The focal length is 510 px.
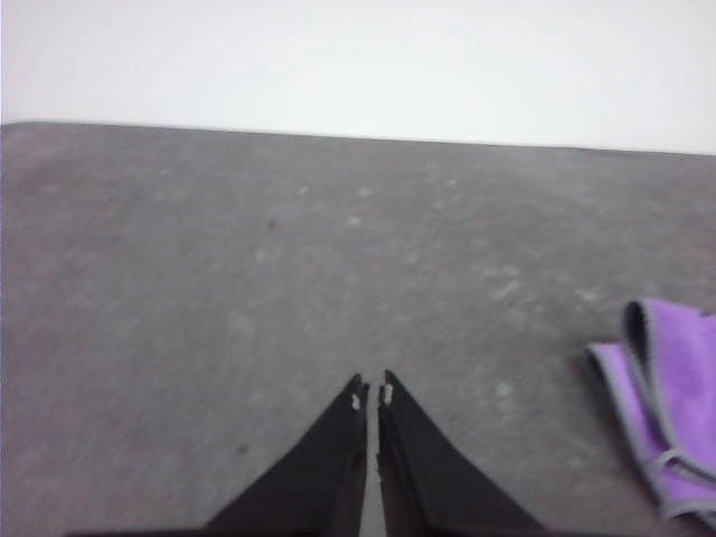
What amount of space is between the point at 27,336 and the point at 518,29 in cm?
64.4

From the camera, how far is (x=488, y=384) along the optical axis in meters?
0.311

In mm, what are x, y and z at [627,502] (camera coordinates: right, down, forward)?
(123, 114, 247)

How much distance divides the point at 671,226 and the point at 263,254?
42.9 centimetres

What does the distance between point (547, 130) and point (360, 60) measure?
289 mm

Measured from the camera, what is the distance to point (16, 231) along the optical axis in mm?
415

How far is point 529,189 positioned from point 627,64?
0.886 ft

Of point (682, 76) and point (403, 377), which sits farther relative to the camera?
point (682, 76)

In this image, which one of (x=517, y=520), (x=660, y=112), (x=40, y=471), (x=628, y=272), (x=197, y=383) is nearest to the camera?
(x=517, y=520)

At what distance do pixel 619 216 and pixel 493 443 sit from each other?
1.253 ft

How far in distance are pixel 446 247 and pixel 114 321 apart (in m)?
0.273

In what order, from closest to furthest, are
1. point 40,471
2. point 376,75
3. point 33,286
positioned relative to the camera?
point 40,471, point 33,286, point 376,75

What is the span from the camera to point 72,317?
12.92 inches

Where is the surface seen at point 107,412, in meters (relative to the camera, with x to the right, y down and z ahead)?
(-0.138, 0.075, 0.266)

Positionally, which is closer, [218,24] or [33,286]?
[33,286]

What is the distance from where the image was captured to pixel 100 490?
8.97 inches

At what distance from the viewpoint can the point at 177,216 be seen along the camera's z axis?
0.462 metres

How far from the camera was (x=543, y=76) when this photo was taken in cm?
70.3

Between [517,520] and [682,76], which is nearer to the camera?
[517,520]

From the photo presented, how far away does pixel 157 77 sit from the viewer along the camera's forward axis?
25.72 inches

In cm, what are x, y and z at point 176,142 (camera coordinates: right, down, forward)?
(-24.6, -15.7, 64.0)

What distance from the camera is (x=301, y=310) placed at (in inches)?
14.07

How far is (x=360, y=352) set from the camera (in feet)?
1.064
